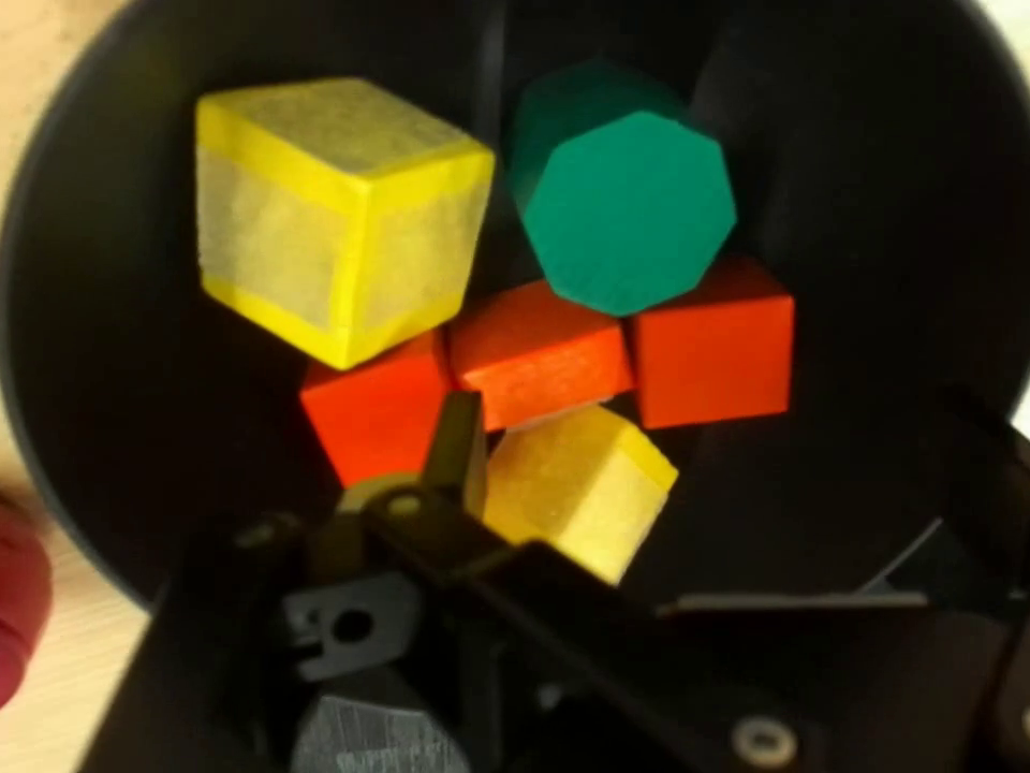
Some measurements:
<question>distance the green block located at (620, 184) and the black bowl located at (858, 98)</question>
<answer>1.9in</answer>
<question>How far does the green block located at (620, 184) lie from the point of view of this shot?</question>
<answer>5.5in</answer>
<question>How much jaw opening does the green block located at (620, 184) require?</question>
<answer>1.5in</answer>
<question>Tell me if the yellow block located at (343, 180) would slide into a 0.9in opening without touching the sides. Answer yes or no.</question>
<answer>no</answer>
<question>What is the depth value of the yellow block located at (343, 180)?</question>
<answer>4.7in</answer>
